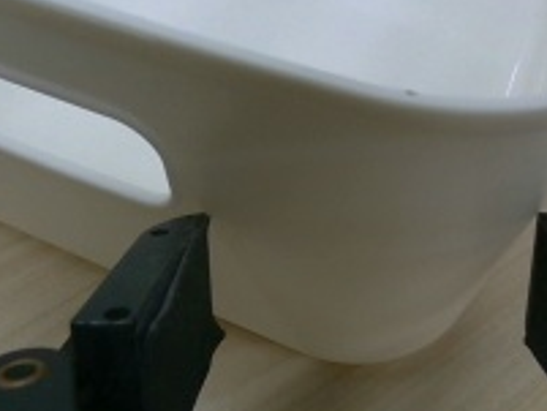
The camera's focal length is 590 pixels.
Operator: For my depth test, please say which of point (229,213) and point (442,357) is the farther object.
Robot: point (442,357)
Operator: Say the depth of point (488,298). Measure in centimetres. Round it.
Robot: 16 centimeters
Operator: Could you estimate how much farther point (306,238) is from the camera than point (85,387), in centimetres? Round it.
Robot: 2 centimeters
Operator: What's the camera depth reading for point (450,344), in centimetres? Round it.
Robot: 15 centimeters
